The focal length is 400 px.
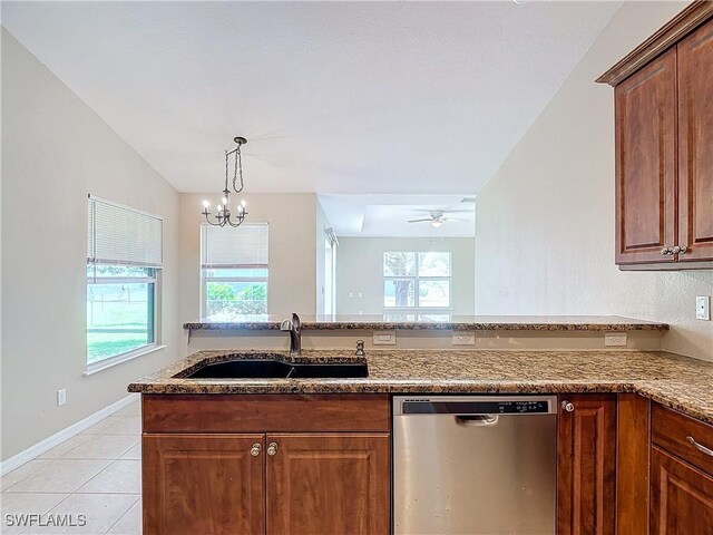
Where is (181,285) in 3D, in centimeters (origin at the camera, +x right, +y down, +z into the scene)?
(-240, 25, 543)

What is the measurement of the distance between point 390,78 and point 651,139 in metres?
1.97

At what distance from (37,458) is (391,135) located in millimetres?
3918

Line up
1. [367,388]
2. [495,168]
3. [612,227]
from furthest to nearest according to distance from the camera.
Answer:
[495,168], [612,227], [367,388]

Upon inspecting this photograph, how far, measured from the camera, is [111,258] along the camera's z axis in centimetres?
397

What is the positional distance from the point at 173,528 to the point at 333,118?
3.25 m

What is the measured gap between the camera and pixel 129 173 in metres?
4.23

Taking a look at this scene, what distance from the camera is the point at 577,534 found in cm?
151

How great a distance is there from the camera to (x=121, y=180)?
410cm

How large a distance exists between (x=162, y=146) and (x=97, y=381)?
8.01 ft

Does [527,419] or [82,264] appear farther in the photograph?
[82,264]

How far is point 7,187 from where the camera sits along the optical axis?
2703 mm

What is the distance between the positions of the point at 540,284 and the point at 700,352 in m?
1.72

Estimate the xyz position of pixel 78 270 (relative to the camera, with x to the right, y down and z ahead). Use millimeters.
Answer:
(-2433, 24, 3469)

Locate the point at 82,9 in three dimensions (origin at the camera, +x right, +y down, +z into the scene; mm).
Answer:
(-1744, -1645, 2527)

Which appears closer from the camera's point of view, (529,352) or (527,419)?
(527,419)

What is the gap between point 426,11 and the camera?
2553 mm

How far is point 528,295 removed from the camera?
387 centimetres

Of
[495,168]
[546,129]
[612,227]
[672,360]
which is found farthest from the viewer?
[495,168]

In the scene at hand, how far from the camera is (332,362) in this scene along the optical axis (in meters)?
2.01

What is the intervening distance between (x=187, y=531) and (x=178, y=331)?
428cm

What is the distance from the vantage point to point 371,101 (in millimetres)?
3424

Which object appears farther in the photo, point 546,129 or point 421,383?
point 546,129
